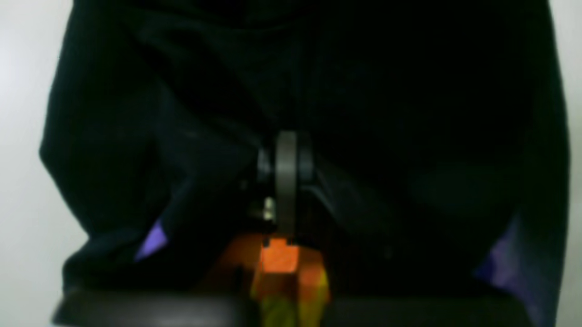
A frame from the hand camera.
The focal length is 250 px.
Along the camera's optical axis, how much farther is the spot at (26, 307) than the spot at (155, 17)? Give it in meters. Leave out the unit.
0.055
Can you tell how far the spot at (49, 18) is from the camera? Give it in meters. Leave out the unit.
0.142
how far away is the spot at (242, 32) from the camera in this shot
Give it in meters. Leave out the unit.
0.123
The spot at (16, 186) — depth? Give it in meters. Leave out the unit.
0.163
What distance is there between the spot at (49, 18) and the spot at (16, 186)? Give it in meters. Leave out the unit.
0.110
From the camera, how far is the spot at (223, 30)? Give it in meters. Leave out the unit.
0.123
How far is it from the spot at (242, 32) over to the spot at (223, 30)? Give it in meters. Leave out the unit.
0.010
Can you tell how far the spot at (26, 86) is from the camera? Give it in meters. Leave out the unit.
0.150
